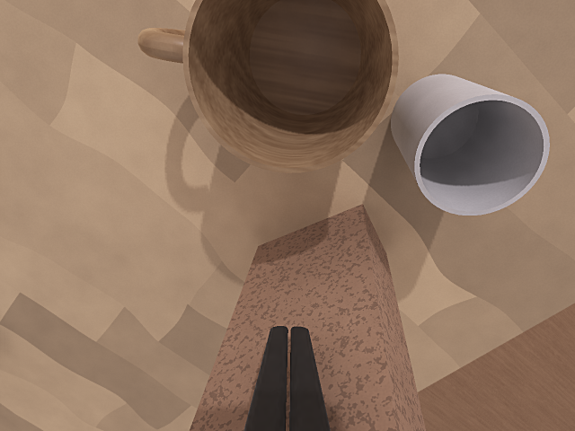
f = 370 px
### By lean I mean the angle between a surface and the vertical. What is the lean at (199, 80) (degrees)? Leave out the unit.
1

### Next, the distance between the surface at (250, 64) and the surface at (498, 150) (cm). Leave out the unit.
13.0

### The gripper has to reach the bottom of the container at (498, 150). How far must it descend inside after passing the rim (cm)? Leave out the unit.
6.9

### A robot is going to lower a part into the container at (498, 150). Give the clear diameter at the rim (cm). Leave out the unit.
4.3

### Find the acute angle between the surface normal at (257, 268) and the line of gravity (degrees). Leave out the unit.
90

